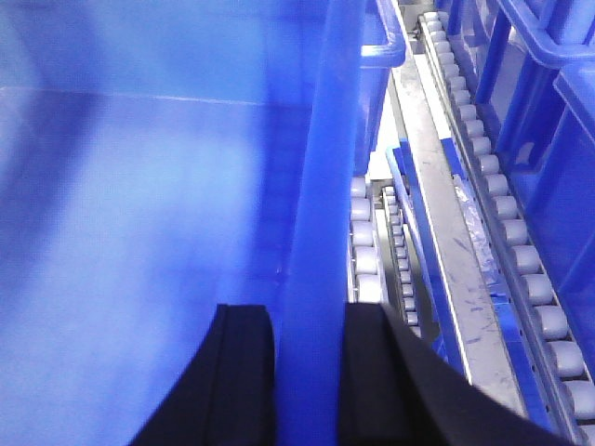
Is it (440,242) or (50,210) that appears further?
(440,242)

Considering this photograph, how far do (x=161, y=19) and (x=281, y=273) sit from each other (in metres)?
0.184

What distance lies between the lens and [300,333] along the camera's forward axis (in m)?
0.100

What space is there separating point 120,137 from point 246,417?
0.310m

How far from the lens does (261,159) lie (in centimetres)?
33.8

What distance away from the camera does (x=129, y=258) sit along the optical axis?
0.975 feet

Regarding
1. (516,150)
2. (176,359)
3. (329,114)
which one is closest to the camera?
(329,114)

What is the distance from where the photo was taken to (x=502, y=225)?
0.510 meters

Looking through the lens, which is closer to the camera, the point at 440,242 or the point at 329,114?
the point at 329,114

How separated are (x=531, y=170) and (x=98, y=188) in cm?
44.6

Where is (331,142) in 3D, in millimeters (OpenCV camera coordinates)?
(11, -20, 145)

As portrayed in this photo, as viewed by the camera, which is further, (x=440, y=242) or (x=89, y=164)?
(x=440, y=242)

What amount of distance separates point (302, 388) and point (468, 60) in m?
0.732

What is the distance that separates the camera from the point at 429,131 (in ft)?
1.854

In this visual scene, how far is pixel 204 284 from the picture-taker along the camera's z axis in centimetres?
28.7

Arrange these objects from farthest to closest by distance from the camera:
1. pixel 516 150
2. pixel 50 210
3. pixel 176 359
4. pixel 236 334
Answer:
pixel 516 150, pixel 50 210, pixel 176 359, pixel 236 334

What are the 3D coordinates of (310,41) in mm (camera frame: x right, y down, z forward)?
(9, -116, 323)

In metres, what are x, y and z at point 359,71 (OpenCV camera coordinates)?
(0.023, -0.051, 0.173)

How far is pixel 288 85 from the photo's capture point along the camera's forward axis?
351 mm

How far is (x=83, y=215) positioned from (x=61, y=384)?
11.2cm

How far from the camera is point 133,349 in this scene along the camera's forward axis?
266 mm

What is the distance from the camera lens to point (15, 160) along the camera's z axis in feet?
1.125

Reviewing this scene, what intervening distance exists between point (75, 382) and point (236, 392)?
0.722ft
